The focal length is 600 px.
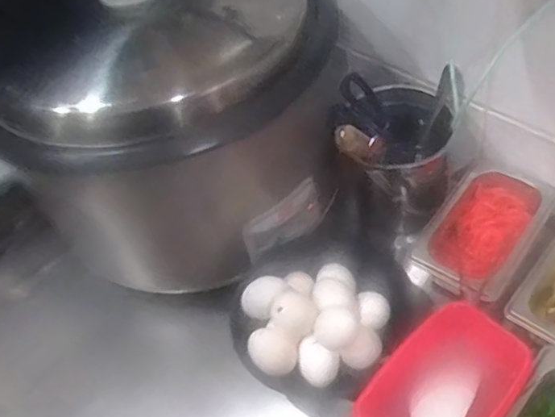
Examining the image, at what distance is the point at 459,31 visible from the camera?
0.605 m

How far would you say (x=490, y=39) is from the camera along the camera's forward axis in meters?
0.584

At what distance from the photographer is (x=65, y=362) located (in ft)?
2.315

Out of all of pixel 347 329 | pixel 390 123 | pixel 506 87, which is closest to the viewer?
pixel 347 329

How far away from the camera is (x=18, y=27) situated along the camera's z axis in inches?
28.07

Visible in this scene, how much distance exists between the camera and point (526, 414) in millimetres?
520

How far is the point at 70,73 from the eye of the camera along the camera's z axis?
847 mm

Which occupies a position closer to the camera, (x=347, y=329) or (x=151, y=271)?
(x=347, y=329)

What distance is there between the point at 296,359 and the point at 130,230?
0.940 ft

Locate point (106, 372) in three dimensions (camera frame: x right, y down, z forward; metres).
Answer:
(-0.188, 0.182, 0.691)

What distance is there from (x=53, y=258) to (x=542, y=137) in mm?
601

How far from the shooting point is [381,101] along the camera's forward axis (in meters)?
0.685

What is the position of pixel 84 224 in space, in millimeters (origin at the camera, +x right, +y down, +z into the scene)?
(-240, 21, 787)

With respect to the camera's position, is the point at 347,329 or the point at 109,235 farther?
the point at 109,235

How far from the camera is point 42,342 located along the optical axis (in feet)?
2.420

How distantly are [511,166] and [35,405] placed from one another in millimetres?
591

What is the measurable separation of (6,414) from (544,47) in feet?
2.186

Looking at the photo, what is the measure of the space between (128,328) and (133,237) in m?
0.111

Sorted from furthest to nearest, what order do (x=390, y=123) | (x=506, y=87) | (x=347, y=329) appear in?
(x=390, y=123) > (x=506, y=87) > (x=347, y=329)

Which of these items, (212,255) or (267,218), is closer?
(267,218)

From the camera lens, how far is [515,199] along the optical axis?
0.671m

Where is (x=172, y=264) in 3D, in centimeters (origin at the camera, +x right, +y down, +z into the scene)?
(-12.1, 6.6, 72.2)

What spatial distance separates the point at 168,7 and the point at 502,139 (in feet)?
1.256
